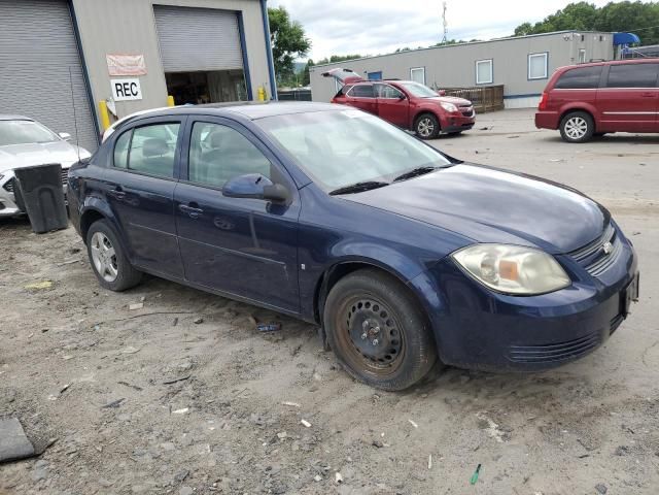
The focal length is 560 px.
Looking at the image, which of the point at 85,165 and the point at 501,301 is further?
the point at 85,165

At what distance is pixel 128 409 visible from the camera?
3307 mm

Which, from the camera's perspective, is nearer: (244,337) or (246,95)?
(244,337)

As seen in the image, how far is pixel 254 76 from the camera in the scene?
19422mm

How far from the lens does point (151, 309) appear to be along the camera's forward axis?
4.83m

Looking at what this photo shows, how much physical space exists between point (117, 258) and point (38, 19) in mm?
12051

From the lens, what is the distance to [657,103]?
1161 centimetres

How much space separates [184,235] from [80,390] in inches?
50.2

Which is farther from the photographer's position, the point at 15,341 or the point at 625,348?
the point at 15,341

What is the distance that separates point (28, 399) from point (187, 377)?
98 centimetres

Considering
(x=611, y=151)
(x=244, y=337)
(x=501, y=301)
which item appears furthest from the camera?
(x=611, y=151)

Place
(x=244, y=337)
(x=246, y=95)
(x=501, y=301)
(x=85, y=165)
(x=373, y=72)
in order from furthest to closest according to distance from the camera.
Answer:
(x=373, y=72), (x=246, y=95), (x=85, y=165), (x=244, y=337), (x=501, y=301)

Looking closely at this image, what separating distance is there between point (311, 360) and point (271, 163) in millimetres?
1332

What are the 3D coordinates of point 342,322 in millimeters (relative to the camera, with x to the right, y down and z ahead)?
(77, 449, 3373)

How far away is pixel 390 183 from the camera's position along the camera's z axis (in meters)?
3.65

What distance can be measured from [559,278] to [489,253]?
37 centimetres

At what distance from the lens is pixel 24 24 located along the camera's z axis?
45.6 ft

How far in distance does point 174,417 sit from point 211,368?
1.86 ft

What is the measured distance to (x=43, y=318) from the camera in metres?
4.81

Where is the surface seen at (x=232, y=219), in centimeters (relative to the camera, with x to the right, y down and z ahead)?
(-66, -19, 378)

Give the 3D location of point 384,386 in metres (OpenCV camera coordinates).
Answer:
(0.32, 0.81, 3.27)

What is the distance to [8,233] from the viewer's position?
803 cm

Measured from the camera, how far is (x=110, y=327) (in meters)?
4.53
